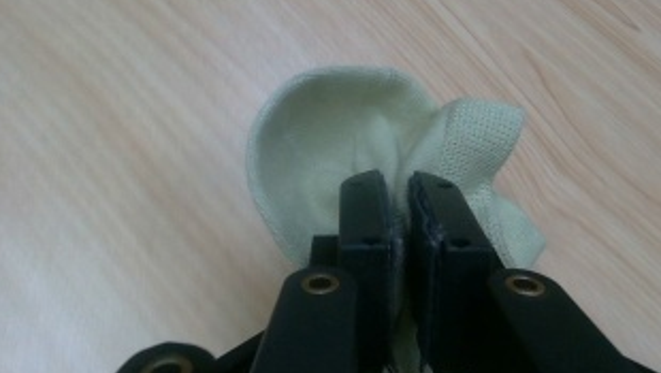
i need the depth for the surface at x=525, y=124 I'd say 18.0 centimeters.
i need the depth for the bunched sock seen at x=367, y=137 I'd say 12.3 centimeters.
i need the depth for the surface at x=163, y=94 I'd say 16.5 centimeters.
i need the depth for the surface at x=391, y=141 I'd say 12.2 centimeters.
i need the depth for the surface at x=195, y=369 I'd say 5.9 centimeters.
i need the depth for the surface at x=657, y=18 I'd say 21.4 centimeters.
